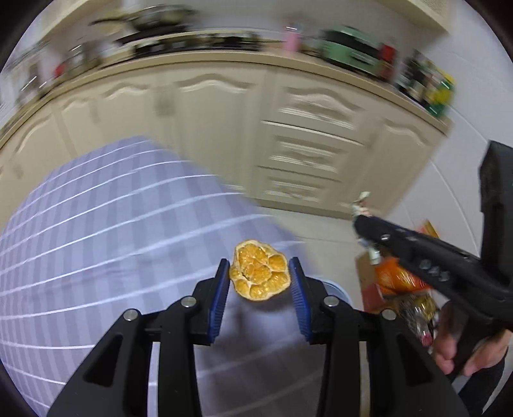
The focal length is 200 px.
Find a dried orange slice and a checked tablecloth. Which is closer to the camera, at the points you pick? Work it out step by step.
Dried orange slice: at (260, 273), depth ≈ 11.6 cm
Checked tablecloth: at (96, 225), depth ≈ 16.2 cm
Compare the depths: 11.6 < 16.2
Closer to the camera: dried orange slice
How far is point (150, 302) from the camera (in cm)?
13.1
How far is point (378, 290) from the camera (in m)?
0.701
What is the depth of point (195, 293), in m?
0.084
